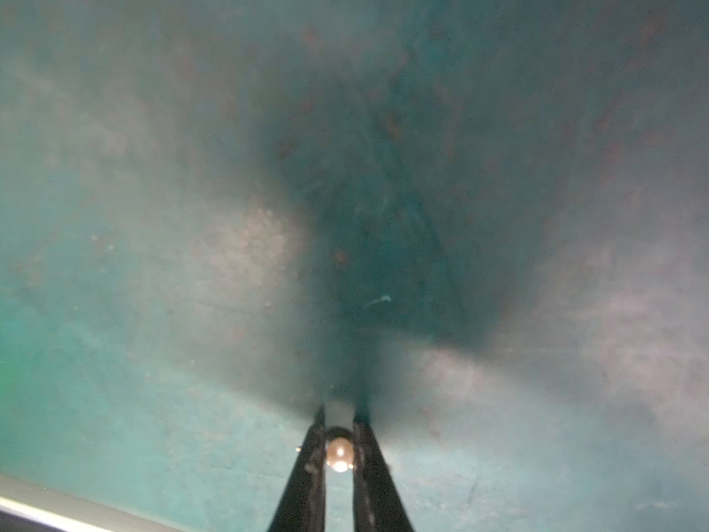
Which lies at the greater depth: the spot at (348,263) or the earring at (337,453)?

the earring at (337,453)

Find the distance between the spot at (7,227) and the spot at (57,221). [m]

0.014 m

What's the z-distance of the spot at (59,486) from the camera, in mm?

124 mm

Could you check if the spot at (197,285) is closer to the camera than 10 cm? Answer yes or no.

yes

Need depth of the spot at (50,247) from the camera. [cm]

6.9 cm

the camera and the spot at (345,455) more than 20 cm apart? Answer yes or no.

no

